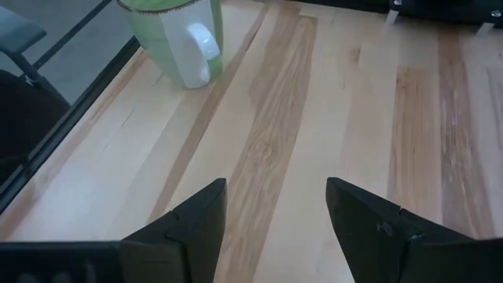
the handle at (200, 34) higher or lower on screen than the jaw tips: higher
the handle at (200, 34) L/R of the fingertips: left
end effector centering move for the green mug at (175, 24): left 2.9 inches, up 2.9 inches
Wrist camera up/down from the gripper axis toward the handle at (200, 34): up
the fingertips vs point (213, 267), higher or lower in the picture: higher
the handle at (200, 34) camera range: 8.3 inches
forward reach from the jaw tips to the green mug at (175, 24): 5.2 inches
